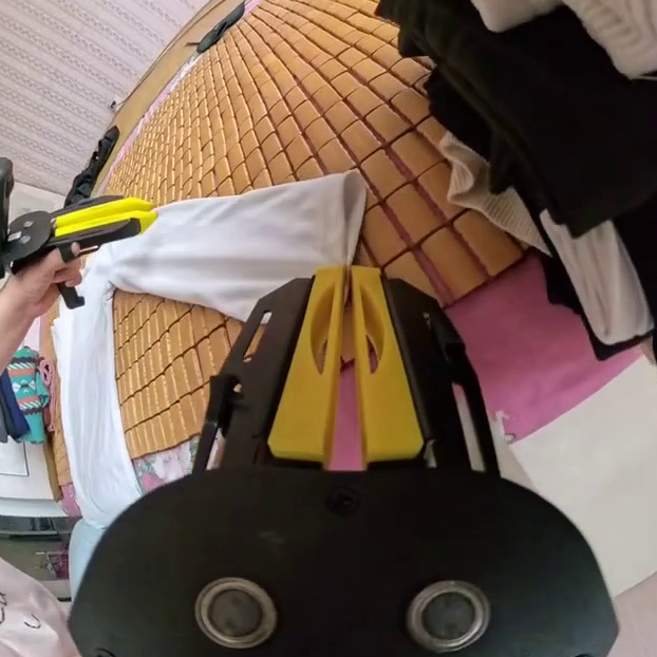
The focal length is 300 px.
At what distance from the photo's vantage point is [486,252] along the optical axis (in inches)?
5.81

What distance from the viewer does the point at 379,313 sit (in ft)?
0.308

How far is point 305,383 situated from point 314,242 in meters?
0.151

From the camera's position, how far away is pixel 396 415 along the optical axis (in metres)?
0.069

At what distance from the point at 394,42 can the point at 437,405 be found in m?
0.326

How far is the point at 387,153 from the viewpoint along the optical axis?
192 mm

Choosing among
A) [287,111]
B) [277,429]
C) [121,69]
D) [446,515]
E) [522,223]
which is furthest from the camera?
[121,69]

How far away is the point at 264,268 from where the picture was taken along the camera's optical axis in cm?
23.2

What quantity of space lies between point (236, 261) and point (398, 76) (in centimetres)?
22.1

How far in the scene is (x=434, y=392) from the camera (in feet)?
0.236

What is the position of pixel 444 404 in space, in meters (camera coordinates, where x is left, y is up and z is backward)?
(-0.028, -0.019, -0.069)

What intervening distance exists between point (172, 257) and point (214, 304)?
10.5 centimetres

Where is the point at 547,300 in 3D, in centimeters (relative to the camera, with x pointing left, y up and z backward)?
(-11.5, 1.0, -13.0)

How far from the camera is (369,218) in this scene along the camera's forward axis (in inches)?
7.66

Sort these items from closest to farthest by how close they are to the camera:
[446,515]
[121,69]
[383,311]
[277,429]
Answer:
1. [446,515]
2. [277,429]
3. [383,311]
4. [121,69]

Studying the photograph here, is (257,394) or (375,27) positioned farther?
(375,27)

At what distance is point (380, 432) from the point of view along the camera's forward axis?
67 mm

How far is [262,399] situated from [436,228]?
14.8cm

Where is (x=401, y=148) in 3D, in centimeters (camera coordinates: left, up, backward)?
(-5.4, 13.0, -18.5)

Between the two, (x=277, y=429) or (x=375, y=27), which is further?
(x=375, y=27)

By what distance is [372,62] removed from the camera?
209mm

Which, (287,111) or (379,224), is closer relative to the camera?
(379,224)

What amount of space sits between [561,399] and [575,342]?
0.037 m
